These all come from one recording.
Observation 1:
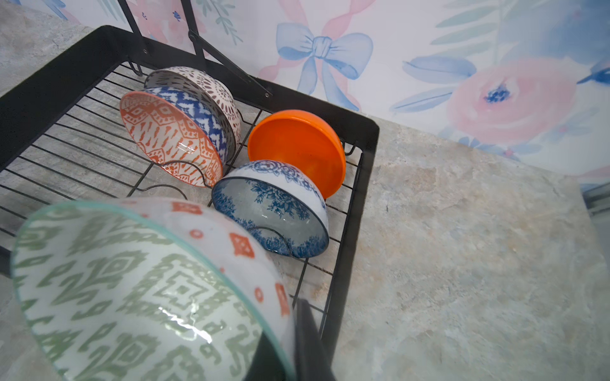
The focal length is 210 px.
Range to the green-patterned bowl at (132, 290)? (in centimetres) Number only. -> 11.6
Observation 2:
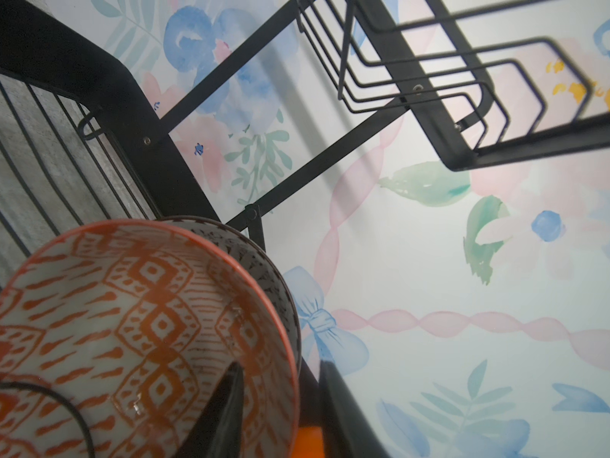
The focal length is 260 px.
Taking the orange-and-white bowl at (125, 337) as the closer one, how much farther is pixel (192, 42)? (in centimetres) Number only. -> 14.5
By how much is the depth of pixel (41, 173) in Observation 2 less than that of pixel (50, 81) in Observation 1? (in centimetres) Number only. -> 10.6
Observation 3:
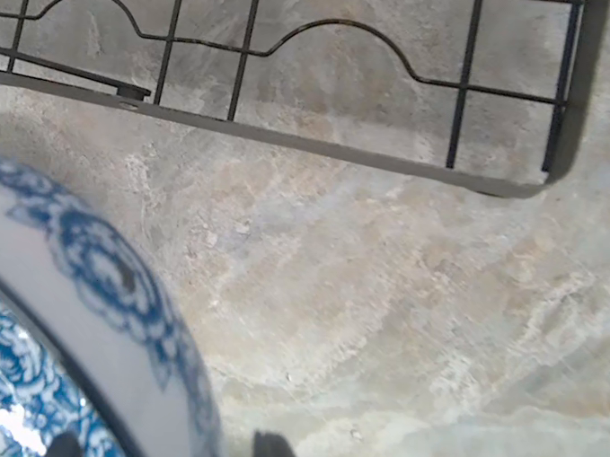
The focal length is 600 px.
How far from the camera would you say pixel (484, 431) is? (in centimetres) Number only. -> 27.5
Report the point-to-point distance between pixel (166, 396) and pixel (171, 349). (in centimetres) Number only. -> 0.7
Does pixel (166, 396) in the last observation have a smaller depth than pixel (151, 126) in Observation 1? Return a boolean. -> true
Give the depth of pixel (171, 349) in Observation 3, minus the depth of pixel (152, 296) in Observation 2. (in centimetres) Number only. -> -3.9
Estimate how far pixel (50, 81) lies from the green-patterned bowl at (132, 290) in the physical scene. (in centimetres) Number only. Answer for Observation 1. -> 31.9
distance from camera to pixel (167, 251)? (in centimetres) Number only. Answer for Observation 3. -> 30.0
